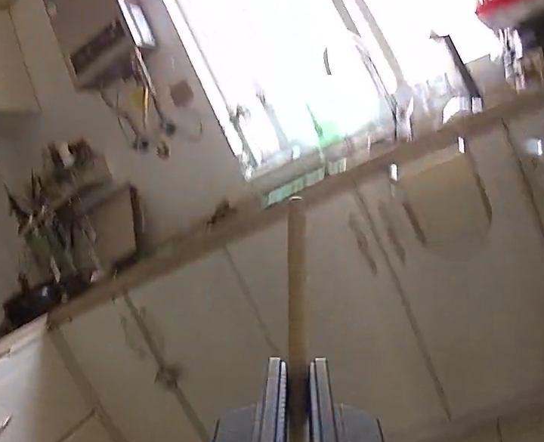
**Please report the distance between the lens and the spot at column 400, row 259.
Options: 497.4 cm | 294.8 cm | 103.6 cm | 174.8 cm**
103.6 cm

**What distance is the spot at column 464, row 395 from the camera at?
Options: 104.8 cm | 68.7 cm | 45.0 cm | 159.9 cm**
104.8 cm

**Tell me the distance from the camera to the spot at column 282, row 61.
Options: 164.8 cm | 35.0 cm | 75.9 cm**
164.8 cm

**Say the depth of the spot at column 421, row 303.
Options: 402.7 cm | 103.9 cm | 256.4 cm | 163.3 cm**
103.9 cm

